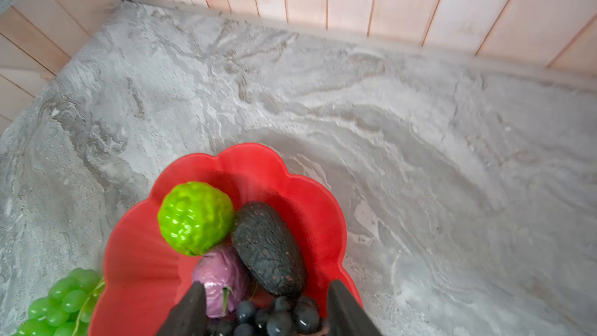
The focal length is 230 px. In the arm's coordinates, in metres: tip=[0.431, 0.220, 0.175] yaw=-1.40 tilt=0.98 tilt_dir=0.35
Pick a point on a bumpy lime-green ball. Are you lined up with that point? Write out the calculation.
Bumpy lime-green ball: at (195, 217)
Going straight down, the gripper lands at: (299, 293)
Error right in the picture ≈ -0.086 m
Error up in the picture ≈ 0.059 m
Picture right, in the arm's axes = (cos(yaw), sin(yaw)) = (cos(-1.40), sin(-1.40)) = (0.170, -0.985)
Picture up, in the arm's axes = (-sin(yaw), cos(yaw)) = (0.985, 0.170)
Move = error right × picture right + error up × picture up = -0.086 × (0.170, -0.985) + 0.059 × (0.985, 0.170) = (0.043, 0.095) m
Target = tip + move = (0.431, 0.220) + (0.043, 0.095) = (0.474, 0.315) m
Distance to move = √(0.043² + 0.095²) = 0.104 m
Lined up (within 0.02 m)? 0.104 ≥ 0.02, so no
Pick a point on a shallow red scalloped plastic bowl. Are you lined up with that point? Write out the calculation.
Shallow red scalloped plastic bowl: at (146, 272)
Going straight down, the gripper lands at: (299, 293)
Error right in the picture ≈ -0.169 m
Error up in the picture ≈ 0.021 m
Picture right, in the arm's axes = (cos(yaw), sin(yaw)) = (cos(-1.40), sin(-1.40)) = (0.170, -0.985)
Picture up, in the arm's axes = (-sin(yaw), cos(yaw)) = (0.985, 0.170)
Move = error right × picture right + error up × picture up = -0.169 × (0.170, -0.985) + 0.021 × (0.985, 0.170) = (-0.008, 0.170) m
Target = tip + move = (0.431, 0.220) + (-0.008, 0.170) = (0.423, 0.390) m
Distance to move = √((-0.008)² + 0.170²) = 0.170 m
Lined up (within 0.02 m)? 0.170 ≥ 0.02, so no
